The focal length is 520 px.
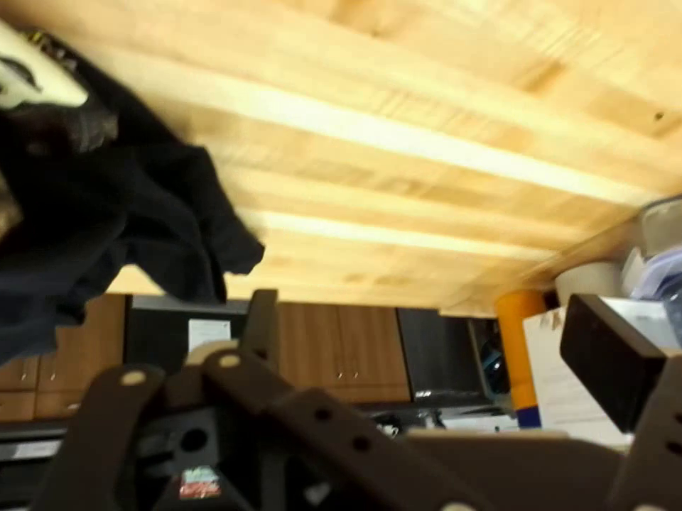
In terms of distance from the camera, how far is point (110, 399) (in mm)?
97

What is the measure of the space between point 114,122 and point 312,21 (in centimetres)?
11.4

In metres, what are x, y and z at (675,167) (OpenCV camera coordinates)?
(0.293, -0.077, 0.462)

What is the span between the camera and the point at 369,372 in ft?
8.948

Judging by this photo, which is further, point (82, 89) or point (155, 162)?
point (155, 162)

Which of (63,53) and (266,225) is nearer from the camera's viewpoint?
(63,53)

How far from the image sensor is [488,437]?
96mm

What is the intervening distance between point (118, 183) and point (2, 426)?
7.290 feet

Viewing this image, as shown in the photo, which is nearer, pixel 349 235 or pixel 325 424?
pixel 325 424

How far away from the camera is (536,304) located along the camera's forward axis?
717 millimetres

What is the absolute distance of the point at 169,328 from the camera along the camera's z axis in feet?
7.851

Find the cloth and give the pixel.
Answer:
(88, 206)

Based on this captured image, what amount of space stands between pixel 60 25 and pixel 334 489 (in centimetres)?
24.2

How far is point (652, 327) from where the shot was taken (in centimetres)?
59.2

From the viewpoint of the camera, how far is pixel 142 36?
0.245 m

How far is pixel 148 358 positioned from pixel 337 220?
6.828 feet

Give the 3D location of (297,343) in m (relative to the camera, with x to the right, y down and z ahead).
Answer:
(-0.225, 0.454, 2.664)

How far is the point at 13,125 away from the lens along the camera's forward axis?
0.779 feet
